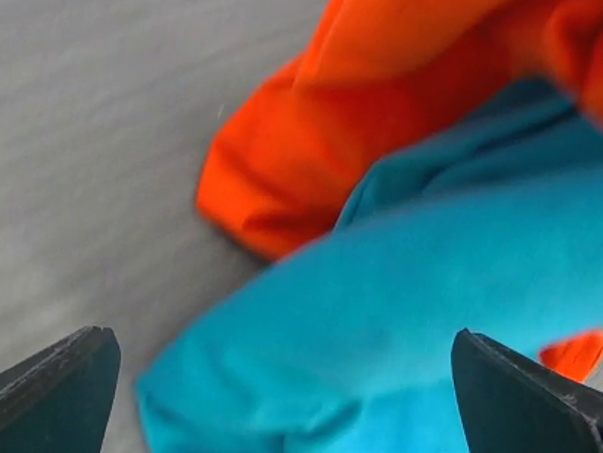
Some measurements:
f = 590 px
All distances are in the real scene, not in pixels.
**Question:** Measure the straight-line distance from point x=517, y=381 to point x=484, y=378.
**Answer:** roughly 0.018 m

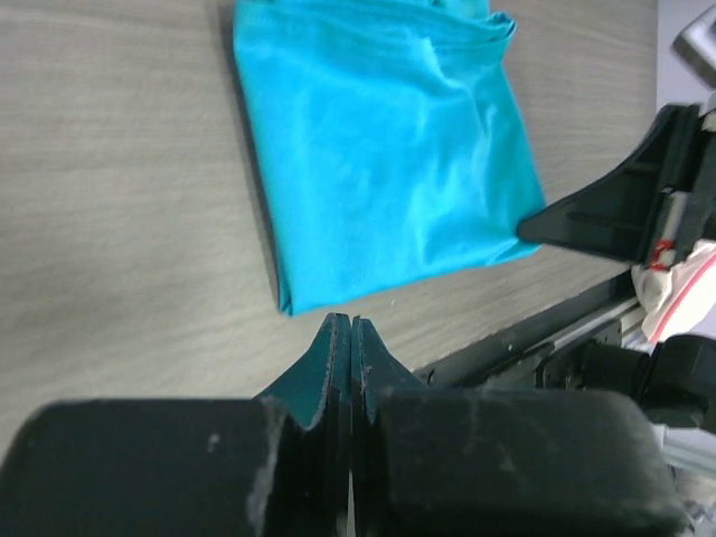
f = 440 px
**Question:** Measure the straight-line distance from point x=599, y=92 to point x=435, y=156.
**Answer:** roughly 0.325 m

